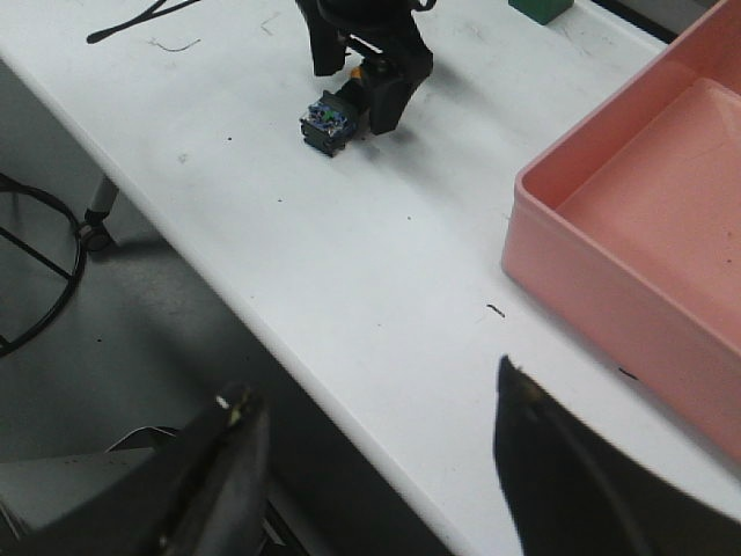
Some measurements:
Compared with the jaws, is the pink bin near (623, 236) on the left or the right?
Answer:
right
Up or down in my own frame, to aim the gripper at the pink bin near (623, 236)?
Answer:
down
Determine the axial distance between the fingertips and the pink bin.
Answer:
~33 centimeters
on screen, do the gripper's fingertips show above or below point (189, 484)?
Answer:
above
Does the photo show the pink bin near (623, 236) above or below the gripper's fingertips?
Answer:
above
